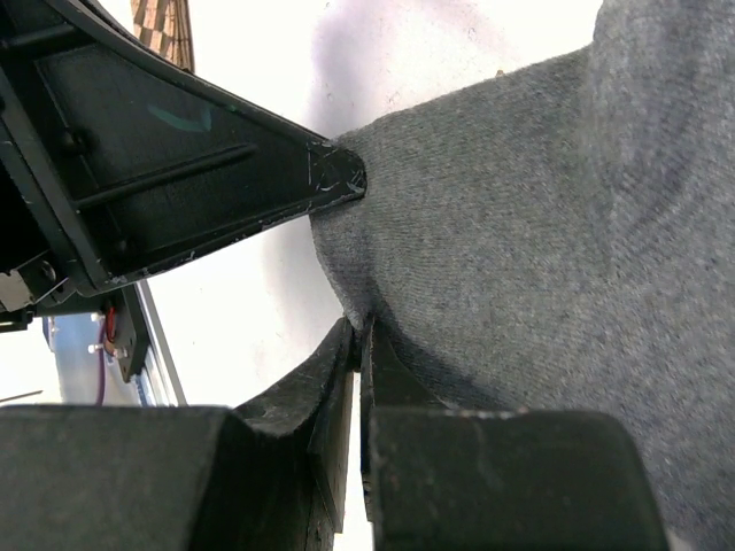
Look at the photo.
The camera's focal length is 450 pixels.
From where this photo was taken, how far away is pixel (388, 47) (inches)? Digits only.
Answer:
5.7
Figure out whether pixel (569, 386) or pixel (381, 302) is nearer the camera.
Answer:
pixel (569, 386)
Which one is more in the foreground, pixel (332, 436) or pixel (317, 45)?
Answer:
pixel (332, 436)
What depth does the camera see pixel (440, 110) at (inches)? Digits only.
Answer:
5.0
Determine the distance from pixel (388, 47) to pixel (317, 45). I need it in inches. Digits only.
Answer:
1.7
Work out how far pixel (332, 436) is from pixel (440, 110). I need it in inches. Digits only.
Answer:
3.7
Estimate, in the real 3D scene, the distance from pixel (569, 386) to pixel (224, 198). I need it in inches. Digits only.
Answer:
4.1
